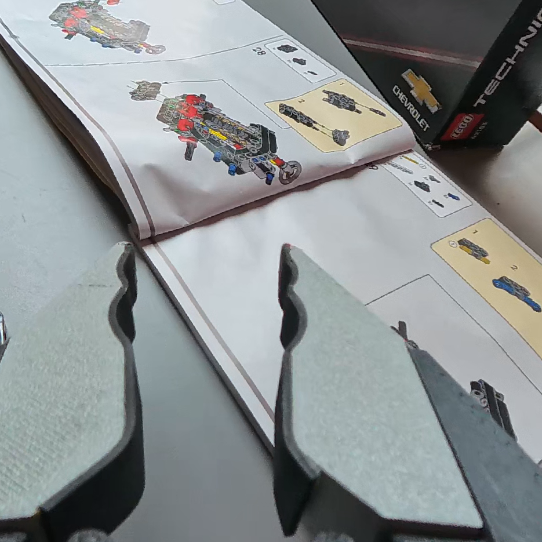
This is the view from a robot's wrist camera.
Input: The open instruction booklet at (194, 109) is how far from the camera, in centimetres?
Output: 26.4
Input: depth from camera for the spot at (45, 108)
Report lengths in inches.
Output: 10.0
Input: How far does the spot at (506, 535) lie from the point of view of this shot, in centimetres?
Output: 6.5
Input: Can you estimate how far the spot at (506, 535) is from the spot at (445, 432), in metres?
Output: 0.017
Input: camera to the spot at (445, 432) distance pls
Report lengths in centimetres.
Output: 7.9
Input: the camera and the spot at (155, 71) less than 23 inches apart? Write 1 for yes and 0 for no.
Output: 1
